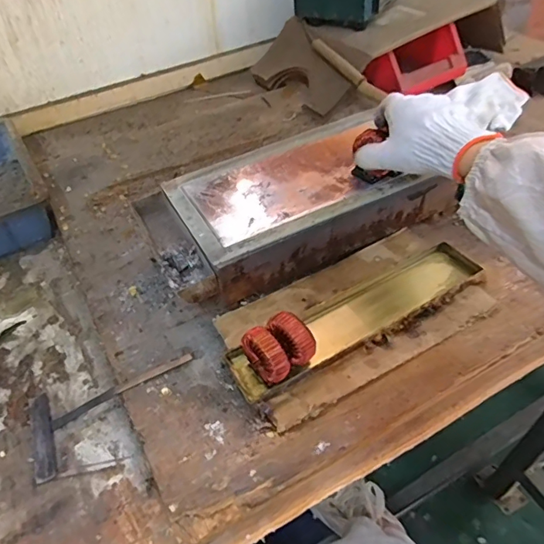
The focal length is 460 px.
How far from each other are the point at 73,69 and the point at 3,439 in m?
0.683

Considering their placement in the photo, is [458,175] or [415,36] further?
[415,36]

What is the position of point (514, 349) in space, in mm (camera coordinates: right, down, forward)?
(240, 76, 485)

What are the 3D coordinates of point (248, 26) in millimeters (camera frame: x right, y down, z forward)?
(-51, -518, 942)

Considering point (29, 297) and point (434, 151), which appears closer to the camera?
point (434, 151)

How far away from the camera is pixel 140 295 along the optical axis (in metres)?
0.539

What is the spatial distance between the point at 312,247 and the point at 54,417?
0.329 m

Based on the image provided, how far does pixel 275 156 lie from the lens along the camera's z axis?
588 millimetres

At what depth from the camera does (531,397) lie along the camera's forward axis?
123.5 centimetres

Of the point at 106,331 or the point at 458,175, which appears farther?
the point at 106,331

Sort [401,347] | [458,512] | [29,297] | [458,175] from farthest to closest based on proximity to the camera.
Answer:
[458,512] → [29,297] → [401,347] → [458,175]

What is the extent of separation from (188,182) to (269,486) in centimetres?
35.0

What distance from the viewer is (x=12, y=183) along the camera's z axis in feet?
2.392

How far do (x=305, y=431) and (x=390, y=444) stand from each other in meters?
0.080

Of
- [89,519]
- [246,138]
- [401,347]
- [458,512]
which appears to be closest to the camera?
[89,519]

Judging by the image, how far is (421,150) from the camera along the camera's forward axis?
0.451m

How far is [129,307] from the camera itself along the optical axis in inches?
20.85

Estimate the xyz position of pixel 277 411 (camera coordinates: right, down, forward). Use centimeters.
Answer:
(0.4, 12.9, 43.3)

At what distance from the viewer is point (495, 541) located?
3.382 feet

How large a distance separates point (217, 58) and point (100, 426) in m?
0.787

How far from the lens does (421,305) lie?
509 millimetres

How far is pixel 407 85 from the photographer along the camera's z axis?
826 mm

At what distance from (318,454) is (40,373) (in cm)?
31.2
